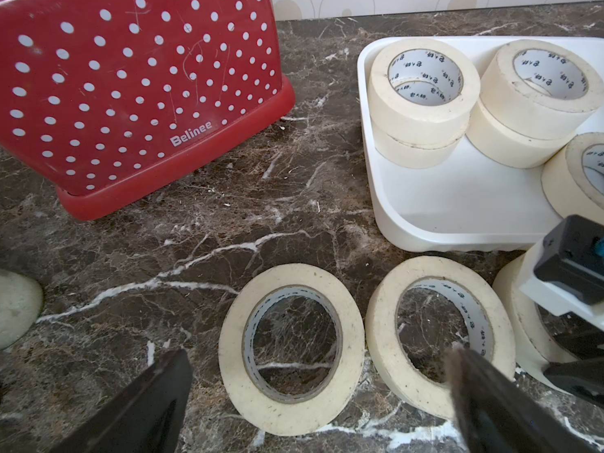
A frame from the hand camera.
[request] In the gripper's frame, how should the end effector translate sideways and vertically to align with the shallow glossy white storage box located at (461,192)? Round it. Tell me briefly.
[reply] Move 17 centimeters right and 4 centimeters down.
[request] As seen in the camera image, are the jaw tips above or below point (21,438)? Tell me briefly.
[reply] In the camera image, the jaw tips are above point (21,438).
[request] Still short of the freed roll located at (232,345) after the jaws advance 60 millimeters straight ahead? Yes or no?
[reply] yes
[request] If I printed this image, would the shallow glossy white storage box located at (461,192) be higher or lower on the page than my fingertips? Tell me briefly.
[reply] In the image, the shallow glossy white storage box located at (461,192) appears higher than the fingertips.
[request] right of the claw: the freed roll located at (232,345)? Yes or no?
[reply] no
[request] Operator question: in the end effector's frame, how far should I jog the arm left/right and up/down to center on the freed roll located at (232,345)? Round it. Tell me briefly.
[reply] Shift 7 centimeters left and 10 centimeters down.
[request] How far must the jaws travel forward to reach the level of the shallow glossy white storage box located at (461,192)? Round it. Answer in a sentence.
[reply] In the gripper's forward direction, the gap from the tips to the shallow glossy white storage box located at (461,192) measures 23 centimeters.
